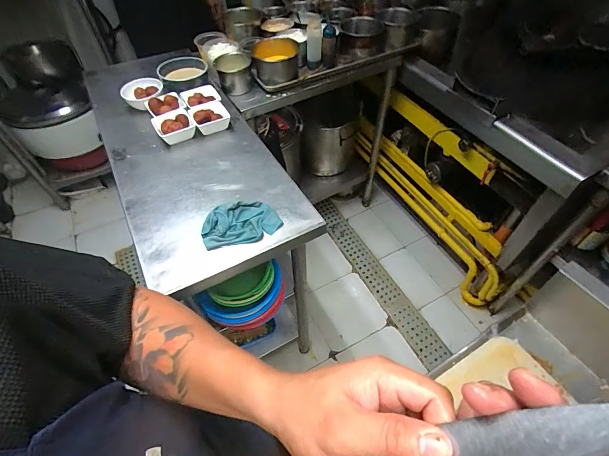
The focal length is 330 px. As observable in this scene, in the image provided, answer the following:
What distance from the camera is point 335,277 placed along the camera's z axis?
5.333 ft

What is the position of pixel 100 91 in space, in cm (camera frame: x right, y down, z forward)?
(-68.1, -45.7, 111.9)

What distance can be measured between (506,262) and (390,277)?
54.4cm

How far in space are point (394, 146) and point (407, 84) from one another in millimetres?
369

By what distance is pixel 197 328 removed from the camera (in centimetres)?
32.1

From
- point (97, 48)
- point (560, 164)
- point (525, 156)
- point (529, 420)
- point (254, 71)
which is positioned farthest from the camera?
point (97, 48)

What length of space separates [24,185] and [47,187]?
300mm

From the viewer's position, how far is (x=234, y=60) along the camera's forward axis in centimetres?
111.6

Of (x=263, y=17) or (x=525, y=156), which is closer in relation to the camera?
(x=525, y=156)

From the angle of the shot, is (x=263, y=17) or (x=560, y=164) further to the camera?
(x=263, y=17)

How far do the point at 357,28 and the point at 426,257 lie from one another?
3.493 feet

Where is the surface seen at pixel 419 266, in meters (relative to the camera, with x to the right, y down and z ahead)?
(0.572, 0.193, 1.664)

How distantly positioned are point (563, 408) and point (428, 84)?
126.1 centimetres

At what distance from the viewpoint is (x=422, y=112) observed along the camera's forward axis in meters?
1.324

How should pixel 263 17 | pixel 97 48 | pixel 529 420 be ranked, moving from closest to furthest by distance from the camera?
pixel 529 420 → pixel 263 17 → pixel 97 48

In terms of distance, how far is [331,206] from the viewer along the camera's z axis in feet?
6.055

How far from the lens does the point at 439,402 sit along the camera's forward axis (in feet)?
0.641

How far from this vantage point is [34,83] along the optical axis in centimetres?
158.8

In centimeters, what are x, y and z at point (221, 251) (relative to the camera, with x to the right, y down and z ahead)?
(-17.2, 5.0, 69.7)

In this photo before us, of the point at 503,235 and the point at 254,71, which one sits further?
the point at 503,235

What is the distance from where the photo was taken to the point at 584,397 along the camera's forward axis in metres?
0.569

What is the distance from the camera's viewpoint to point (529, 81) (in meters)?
1.026

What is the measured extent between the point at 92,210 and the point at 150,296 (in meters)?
2.086
